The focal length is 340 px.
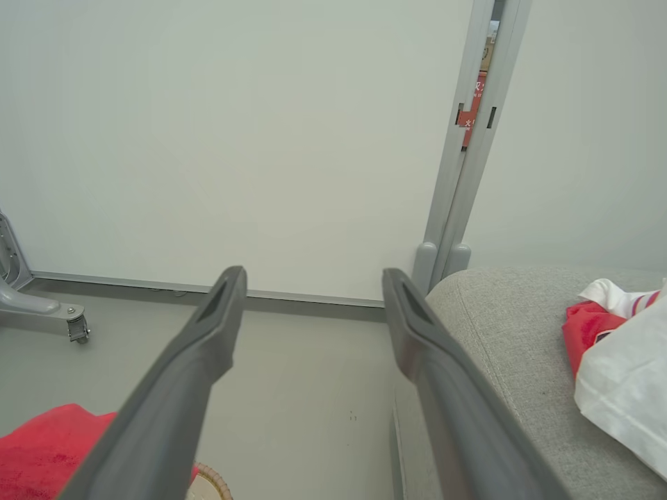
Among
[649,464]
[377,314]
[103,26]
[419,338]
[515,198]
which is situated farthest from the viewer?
[377,314]

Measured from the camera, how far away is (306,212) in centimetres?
68.6

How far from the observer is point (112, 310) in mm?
794

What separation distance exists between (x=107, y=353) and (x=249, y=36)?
68.3 cm

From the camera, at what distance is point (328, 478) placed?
515 mm

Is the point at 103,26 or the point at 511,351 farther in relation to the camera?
the point at 103,26

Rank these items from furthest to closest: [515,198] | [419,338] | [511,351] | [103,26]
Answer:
[515,198], [103,26], [511,351], [419,338]

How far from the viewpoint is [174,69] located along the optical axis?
56.0cm

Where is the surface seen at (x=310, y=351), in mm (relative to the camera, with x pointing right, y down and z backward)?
(-51, 219, -735)

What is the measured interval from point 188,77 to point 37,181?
16.72 inches

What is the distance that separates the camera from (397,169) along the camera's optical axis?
643mm

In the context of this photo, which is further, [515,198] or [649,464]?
[515,198]

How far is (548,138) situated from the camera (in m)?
0.617

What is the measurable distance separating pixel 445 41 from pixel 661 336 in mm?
502

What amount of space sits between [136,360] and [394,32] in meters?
0.774

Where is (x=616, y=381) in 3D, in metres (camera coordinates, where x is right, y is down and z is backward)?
(0.178, 0.083, -0.225)

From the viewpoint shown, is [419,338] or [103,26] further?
[103,26]

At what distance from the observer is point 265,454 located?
53.7 centimetres

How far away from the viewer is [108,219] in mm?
700

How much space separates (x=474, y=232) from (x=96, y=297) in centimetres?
92.1

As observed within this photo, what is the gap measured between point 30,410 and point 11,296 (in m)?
0.264

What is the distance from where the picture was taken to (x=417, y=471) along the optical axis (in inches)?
14.45

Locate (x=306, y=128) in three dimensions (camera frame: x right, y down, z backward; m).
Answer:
(-0.050, -0.218, -0.608)
